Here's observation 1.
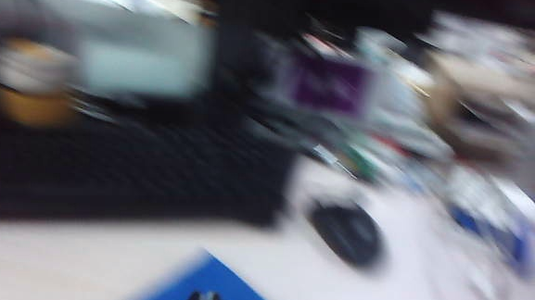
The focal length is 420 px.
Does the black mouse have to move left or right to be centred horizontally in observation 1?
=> left
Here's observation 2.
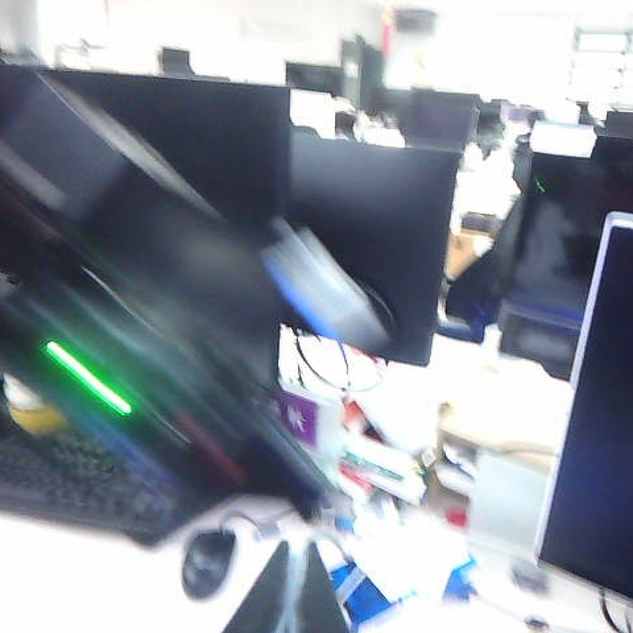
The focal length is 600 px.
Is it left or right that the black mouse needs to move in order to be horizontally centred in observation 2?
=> right
